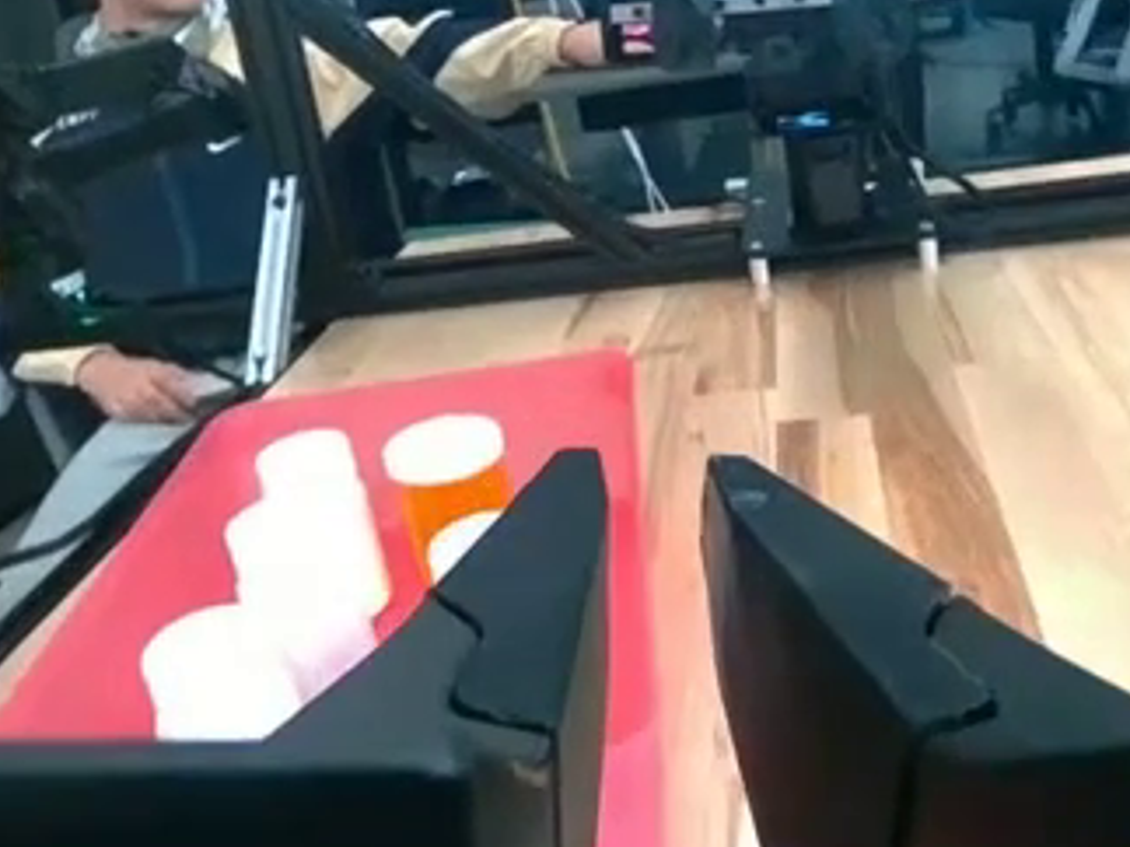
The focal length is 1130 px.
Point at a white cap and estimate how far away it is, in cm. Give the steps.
Pixel: (446, 449)
Opposite edges: (385, 465), (500, 436)
Span in pixels = √((500 − 385)² + (465 − 436)²) = 119 px
Physical span ≈ 4.5 cm
Distance from the camera = focal length × physical span / span in pixels = 1130 × 4.5 / 119 = 42.7 cm
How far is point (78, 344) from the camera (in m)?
0.87
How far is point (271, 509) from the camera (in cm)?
39.0
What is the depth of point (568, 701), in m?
0.06
